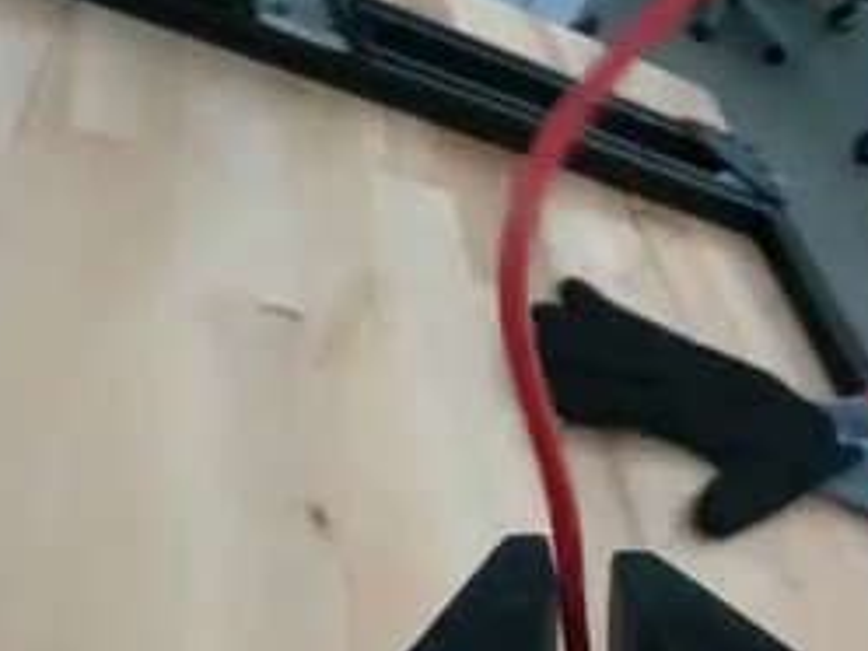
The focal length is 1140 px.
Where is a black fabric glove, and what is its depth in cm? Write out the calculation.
Location: (638, 379)
Edges: (558, 302), (796, 498)
Apparent size = sqrt((796 - 558)^2 + (498 - 302)^2) = 308 px
Physical size: about 13.7 cm
Distance = focal length * physical size / apparent size = 1140 * 13.7 / 308 = 50.7 cm
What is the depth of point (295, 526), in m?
0.36
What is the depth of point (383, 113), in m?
0.57
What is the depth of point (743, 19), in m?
3.69
